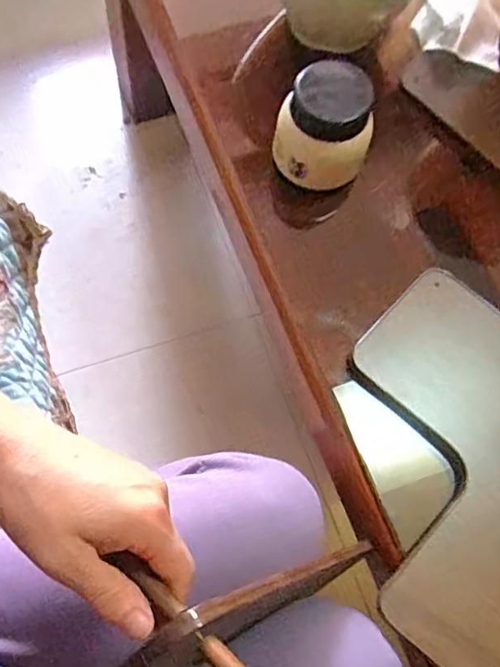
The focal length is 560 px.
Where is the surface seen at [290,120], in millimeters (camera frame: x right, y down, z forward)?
(30, -166, 537)

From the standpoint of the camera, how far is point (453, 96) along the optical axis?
619 mm

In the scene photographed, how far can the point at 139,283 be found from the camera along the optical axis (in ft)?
3.40

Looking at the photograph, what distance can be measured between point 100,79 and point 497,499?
1124 mm

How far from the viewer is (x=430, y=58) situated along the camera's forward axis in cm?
62.7

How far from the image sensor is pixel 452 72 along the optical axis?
0.62 metres

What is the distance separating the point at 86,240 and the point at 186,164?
9.46 inches

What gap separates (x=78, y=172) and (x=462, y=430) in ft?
3.04

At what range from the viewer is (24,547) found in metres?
0.23

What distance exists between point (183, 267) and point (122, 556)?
2.727ft

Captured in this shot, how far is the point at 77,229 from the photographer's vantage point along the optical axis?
3.530 feet

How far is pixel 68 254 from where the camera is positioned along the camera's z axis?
105.0cm

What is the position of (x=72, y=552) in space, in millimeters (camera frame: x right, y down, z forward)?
(-82, 101, 236)

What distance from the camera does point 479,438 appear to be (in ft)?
1.51

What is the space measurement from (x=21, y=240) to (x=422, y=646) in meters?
0.65

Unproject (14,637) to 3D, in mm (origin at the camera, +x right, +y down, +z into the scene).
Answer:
(-164, 210, 337)

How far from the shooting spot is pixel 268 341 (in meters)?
0.97
